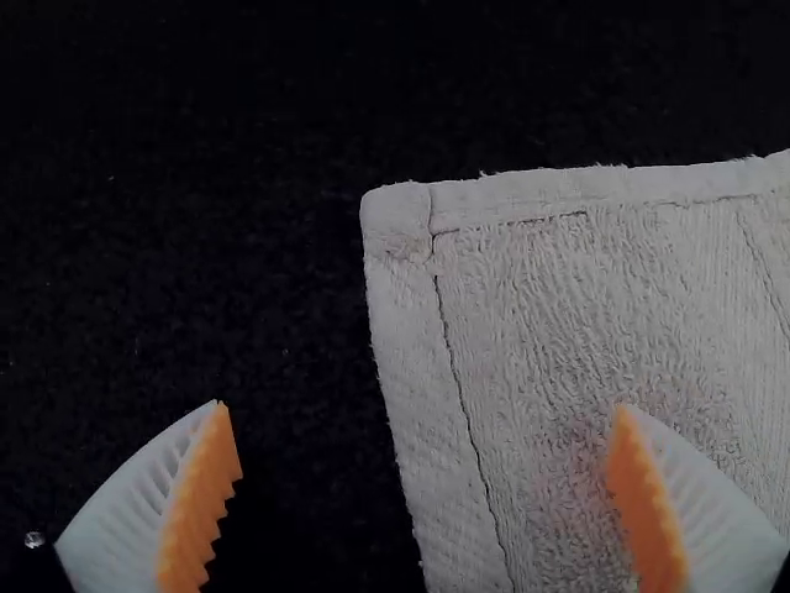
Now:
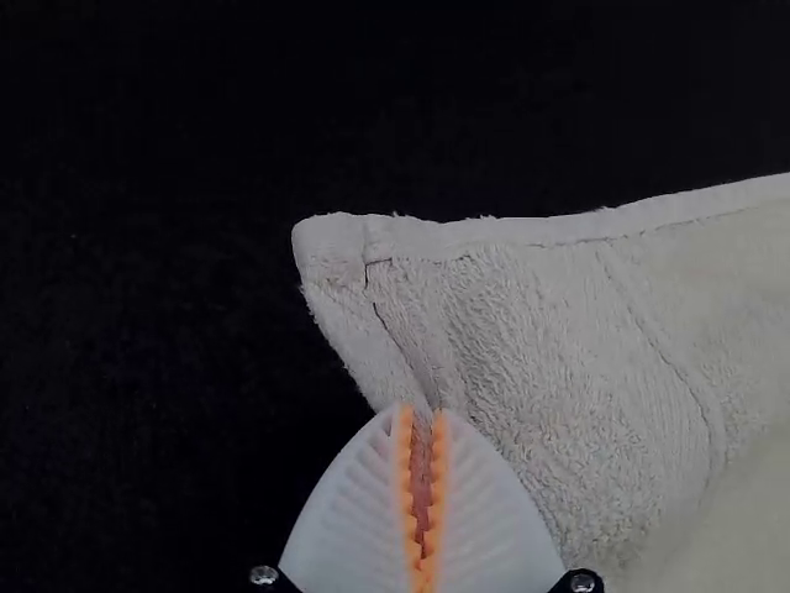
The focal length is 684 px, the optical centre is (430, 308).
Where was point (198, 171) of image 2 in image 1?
[301, 75]
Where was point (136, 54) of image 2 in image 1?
out of view
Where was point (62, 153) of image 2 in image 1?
[106, 69]
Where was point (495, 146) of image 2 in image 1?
[723, 51]
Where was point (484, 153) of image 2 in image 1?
[711, 59]
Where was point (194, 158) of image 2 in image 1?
[296, 59]
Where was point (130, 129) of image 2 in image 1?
[204, 29]
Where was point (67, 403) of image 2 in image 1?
[84, 429]
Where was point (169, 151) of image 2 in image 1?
[259, 52]
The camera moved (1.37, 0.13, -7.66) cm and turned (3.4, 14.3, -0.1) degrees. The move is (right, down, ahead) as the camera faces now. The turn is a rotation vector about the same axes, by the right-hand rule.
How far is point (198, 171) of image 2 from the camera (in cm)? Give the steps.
In image 1: (301, 75)
Lens distortion: too large to triangulate
Depth ≈ 21.1 cm
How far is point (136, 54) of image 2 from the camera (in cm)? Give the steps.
In image 1: out of view, so can't triangulate
Depth ≈ 22.5 cm
